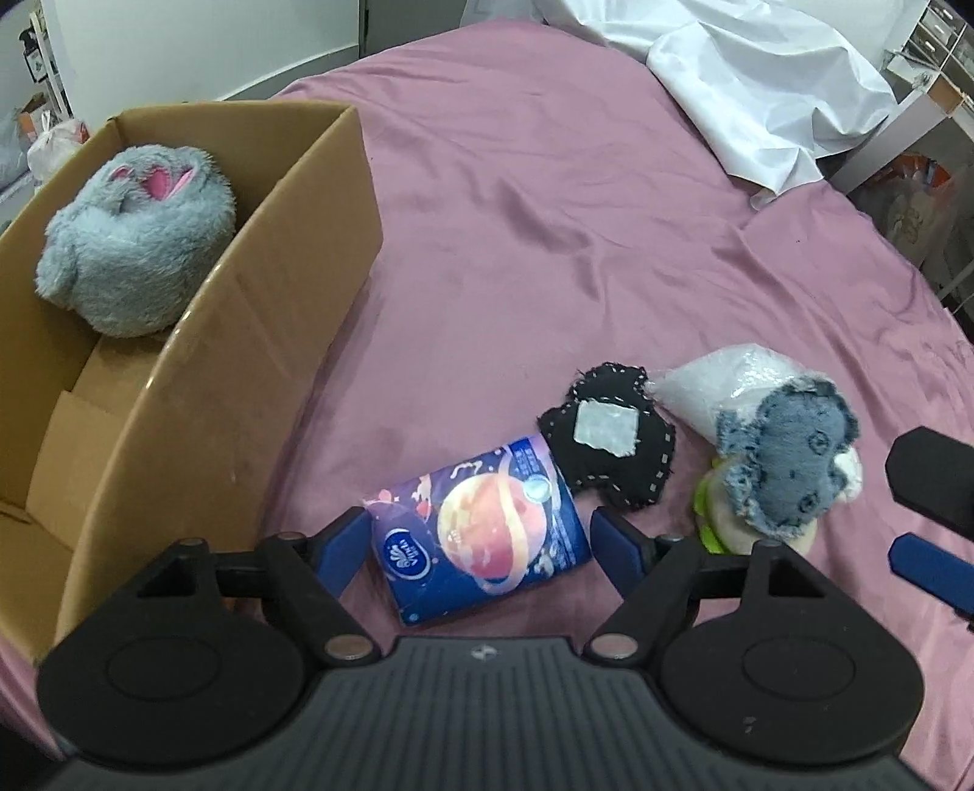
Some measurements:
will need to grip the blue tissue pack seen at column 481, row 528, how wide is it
48 millimeters

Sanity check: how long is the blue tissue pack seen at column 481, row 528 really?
69 millimeters

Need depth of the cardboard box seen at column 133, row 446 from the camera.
77 millimeters

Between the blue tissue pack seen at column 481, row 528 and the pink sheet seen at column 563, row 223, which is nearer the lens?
the blue tissue pack

